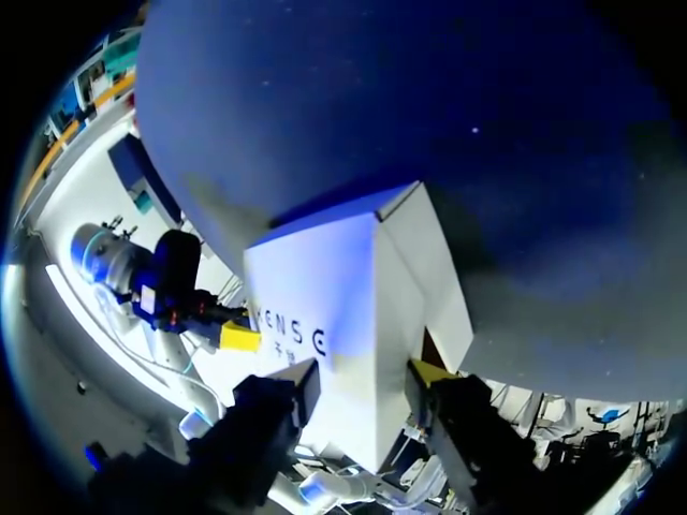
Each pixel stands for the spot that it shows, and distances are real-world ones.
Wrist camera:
direct distance the spot at pixel (x=440, y=253)–the spot at pixel (x=206, y=166): 28.9 cm
the spot at pixel (x=440, y=253) z distance from camera: 11.4 cm
viewer distance to the spot at pixel (x=337, y=317): 10.5 cm
depth excess of the spot at pixel (x=206, y=166) over the spot at pixel (x=469, y=215): 11.7 cm
the spot at pixel (x=337, y=317) distance from the spot at pixel (x=323, y=194): 8.8 cm
proximity winner the spot at pixel (x=323, y=194) vs the spot at pixel (x=542, y=276): the spot at pixel (x=542, y=276)
